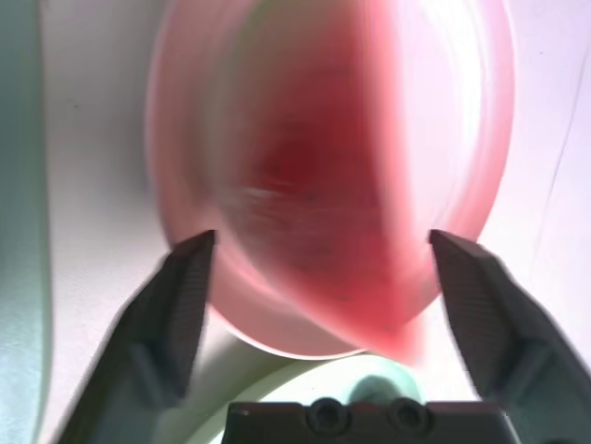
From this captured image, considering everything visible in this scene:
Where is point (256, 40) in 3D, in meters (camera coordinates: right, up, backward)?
(-0.015, 0.069, -0.139)

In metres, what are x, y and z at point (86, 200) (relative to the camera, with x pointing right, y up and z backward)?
(-0.074, 0.008, -0.128)

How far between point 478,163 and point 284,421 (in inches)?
8.56

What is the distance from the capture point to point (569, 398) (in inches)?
2.73

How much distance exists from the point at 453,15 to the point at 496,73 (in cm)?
4.8

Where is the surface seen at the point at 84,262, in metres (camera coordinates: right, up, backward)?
(-0.077, -0.015, -0.132)

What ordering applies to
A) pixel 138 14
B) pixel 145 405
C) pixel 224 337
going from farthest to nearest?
pixel 224 337
pixel 138 14
pixel 145 405

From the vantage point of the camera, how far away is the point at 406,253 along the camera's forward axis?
8.30 inches

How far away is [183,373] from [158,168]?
7.3 cm

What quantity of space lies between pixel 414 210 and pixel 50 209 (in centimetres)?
17.4

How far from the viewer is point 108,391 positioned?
0.068m

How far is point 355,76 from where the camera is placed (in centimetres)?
16.6

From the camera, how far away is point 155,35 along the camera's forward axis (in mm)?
128

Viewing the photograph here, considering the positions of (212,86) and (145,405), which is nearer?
(145,405)

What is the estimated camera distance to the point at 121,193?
13.4cm

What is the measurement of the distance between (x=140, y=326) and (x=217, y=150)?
0.081 m

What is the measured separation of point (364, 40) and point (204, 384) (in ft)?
0.570

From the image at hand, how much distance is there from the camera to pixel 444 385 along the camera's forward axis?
283 mm

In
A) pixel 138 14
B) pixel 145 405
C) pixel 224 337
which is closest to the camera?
pixel 145 405

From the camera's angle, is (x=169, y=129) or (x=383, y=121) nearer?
(x=169, y=129)

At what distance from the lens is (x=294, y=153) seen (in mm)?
156

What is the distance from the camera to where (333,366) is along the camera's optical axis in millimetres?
187
